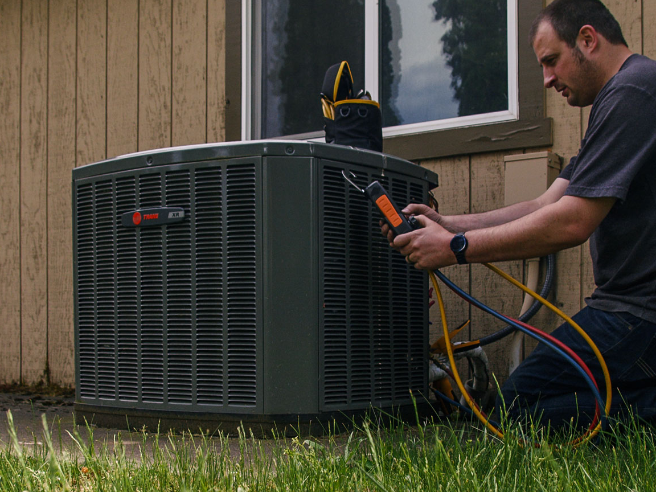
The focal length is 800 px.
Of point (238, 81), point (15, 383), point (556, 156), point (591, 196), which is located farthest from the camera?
point (15, 383)

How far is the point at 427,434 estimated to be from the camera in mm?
2279

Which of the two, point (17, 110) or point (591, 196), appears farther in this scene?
point (17, 110)

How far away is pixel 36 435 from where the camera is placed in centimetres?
246

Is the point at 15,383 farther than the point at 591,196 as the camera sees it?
Yes

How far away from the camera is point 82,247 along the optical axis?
2.62 m

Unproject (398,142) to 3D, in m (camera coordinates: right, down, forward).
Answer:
(0.29, -0.43, 3.27)

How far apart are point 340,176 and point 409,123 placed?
107cm

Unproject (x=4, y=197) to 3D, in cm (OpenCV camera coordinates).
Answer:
(-183, -28, 474)

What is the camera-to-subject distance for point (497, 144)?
9.78 ft

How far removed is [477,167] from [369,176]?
80 cm

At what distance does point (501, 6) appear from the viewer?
3075 millimetres

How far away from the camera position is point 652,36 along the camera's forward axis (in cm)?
265

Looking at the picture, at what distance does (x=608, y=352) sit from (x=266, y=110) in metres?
2.24

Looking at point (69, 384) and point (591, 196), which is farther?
point (69, 384)

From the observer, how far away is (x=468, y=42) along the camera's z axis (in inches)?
125

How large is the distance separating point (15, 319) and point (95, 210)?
2327 millimetres

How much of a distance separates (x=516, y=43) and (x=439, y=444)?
6.46 feet

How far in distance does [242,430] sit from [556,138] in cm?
159

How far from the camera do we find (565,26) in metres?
2.24

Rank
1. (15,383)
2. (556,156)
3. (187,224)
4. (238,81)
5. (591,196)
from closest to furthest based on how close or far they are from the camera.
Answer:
(591,196), (187,224), (556,156), (238,81), (15,383)

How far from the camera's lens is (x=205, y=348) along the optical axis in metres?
2.31

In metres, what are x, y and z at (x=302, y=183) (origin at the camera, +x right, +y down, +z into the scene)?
(-0.07, -0.18, 2.26)
